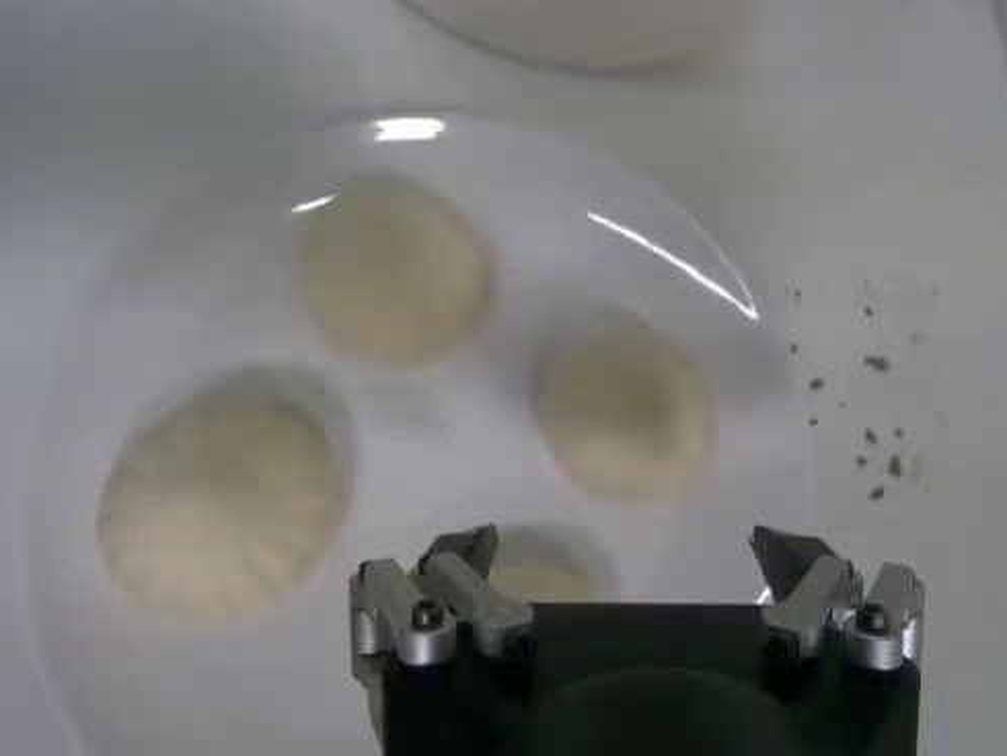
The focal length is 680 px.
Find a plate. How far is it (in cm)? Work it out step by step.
Location: (192, 323)
Opposite edges: (28, 566), (743, 284)
Size in pixels = √((743 − 28)² + (566 − 284)²) = 769 px
Actual size ≈ 31.0 cm
Distance from the camera = focal length × actual size / size in pixels = 680 × 31.0 / 769 = 27.4 cm
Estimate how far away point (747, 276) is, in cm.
35.9
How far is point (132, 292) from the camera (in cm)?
26.5
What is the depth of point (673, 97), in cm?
37.6
